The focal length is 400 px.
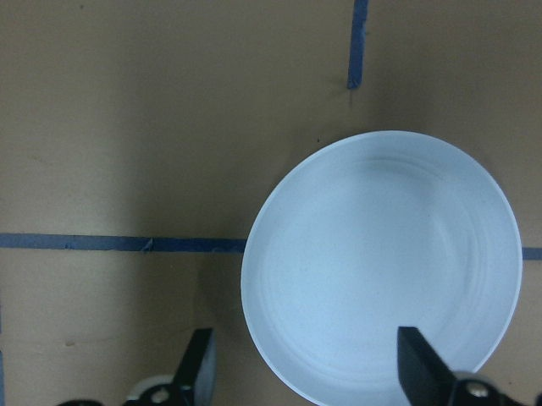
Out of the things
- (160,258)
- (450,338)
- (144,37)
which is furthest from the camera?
(450,338)

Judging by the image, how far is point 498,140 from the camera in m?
0.292

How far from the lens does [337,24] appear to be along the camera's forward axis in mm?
264

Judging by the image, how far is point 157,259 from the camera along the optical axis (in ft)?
0.908

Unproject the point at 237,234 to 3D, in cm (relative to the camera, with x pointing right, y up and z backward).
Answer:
(-2.9, -2.3, -28.1)

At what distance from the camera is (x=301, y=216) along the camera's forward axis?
0.279 meters

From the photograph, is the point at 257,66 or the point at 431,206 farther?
the point at 431,206

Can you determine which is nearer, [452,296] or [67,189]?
[67,189]

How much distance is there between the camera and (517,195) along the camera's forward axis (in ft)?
0.990

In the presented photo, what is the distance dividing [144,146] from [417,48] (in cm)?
19.8

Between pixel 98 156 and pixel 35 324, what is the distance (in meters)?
0.127

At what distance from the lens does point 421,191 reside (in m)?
0.290

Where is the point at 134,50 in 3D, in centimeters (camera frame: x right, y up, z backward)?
(-9.2, 9.7, -25.2)

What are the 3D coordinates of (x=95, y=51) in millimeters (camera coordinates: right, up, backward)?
(-115, 96, -249)

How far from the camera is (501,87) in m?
0.285

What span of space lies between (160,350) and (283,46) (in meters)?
0.231

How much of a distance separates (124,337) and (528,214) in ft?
1.037

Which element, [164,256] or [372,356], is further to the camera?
[372,356]

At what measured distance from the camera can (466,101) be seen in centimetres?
28.4

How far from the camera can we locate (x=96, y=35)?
248 mm

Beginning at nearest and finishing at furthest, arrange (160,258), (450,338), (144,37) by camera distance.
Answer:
(144,37) < (160,258) < (450,338)

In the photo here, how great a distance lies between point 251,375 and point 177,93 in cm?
21.3

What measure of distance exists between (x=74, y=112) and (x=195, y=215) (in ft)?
0.331
